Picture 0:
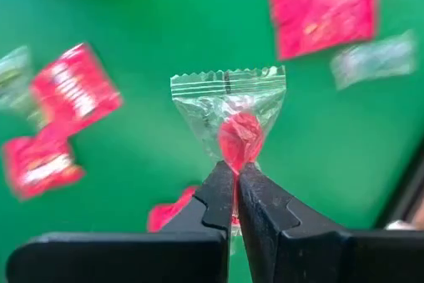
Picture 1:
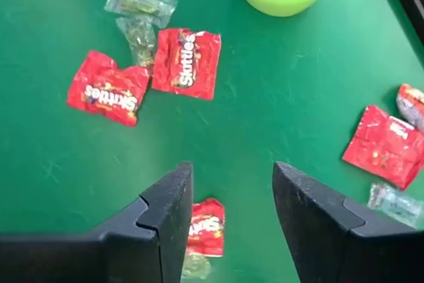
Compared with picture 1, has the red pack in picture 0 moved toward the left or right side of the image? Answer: left
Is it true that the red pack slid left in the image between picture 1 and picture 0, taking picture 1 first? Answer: yes
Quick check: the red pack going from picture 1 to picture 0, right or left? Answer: left
